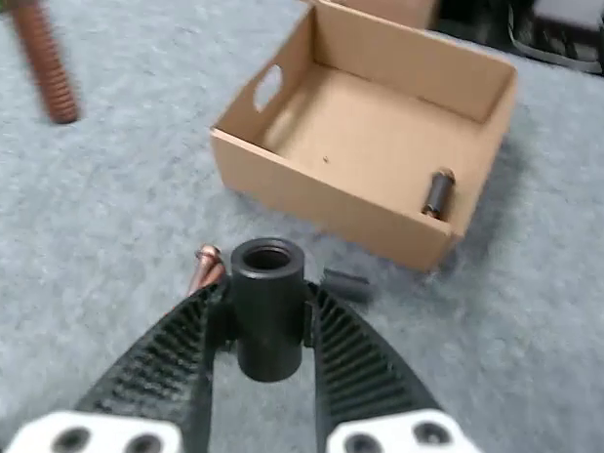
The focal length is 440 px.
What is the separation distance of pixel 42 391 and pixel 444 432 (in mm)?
310

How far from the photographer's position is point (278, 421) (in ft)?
0.941

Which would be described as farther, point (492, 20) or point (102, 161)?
point (492, 20)

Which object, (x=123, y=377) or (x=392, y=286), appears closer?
(x=123, y=377)

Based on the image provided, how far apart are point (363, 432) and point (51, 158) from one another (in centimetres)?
41.5

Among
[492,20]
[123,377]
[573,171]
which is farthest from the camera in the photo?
[492,20]

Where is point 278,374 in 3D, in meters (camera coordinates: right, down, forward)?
(-0.007, 0.044, 0.132)

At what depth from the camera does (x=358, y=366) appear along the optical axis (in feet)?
0.317

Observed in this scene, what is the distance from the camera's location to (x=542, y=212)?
357mm

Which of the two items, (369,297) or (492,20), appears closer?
(369,297)

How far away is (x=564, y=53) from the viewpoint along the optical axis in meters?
1.312

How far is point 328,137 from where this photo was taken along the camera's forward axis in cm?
40.0

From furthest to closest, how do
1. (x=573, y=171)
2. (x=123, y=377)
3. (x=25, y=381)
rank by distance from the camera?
(x=573, y=171) > (x=25, y=381) > (x=123, y=377)

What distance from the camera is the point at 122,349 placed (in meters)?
0.313

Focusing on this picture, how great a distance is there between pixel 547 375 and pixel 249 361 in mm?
251

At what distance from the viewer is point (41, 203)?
379mm

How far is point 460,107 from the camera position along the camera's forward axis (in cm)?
41.0

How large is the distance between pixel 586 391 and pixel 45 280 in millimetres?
393

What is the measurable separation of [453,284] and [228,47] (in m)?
0.318

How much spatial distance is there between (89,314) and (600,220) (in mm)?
397

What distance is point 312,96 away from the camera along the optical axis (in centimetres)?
42.6

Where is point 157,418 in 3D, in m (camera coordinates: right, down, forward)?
(-0.026, 0.035, 0.080)

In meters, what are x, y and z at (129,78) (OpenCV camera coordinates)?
(-0.173, -0.148, 0.442)
